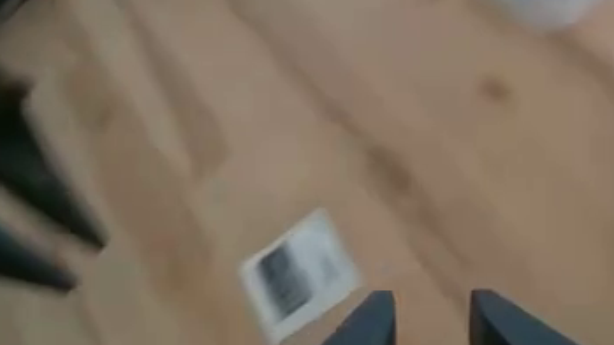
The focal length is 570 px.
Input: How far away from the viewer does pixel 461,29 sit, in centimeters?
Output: Roughly 31.2cm.
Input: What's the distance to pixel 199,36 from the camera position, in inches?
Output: Roughly 16.0in.
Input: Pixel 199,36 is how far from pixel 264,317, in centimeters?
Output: Roughly 20.3cm.
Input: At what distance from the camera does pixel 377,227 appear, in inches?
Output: Roughly 11.4in.
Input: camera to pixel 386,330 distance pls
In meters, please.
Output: Roughly 0.086m.
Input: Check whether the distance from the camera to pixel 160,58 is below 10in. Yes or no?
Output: No.
